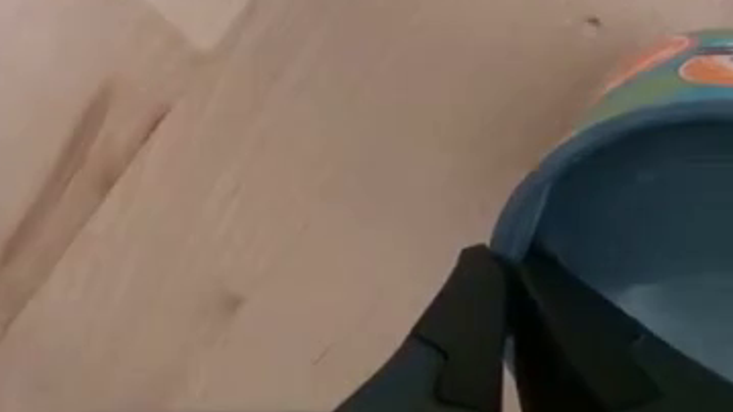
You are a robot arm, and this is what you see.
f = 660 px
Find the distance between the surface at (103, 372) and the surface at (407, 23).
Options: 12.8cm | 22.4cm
12.8cm
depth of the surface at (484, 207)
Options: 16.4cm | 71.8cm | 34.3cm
16.4cm
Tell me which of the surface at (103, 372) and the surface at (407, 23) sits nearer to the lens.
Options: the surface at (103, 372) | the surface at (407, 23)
the surface at (407, 23)
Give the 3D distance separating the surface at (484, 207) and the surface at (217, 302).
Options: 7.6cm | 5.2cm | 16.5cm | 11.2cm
7.6cm
